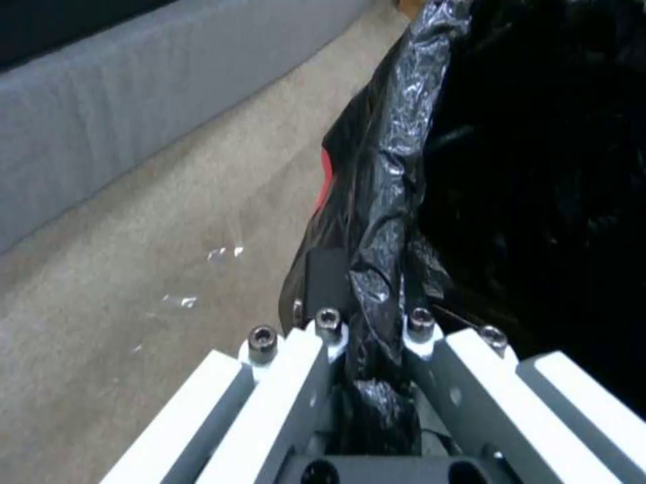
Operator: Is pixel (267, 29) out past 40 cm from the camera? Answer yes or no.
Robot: Yes
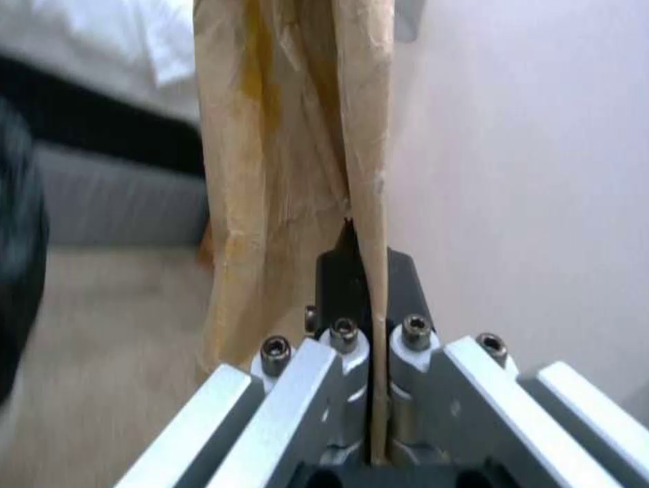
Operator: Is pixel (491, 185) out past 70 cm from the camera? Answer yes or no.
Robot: Yes
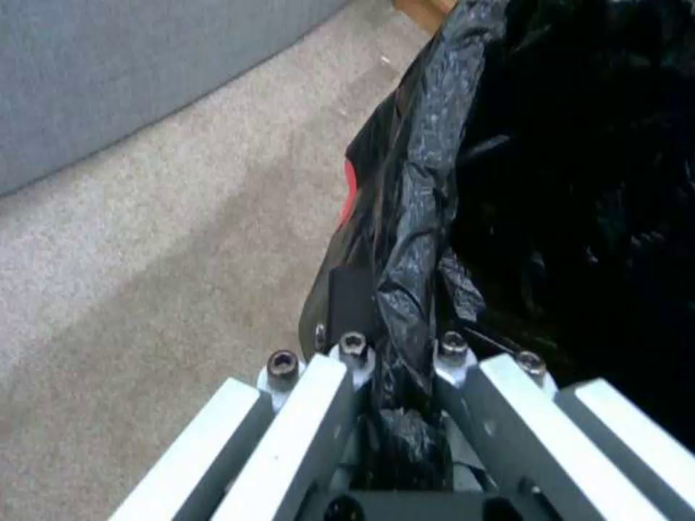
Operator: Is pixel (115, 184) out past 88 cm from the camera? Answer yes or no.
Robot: No
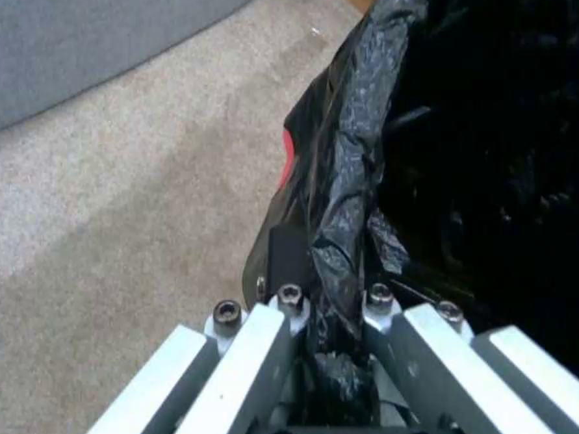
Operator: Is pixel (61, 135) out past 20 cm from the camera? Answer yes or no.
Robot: Yes
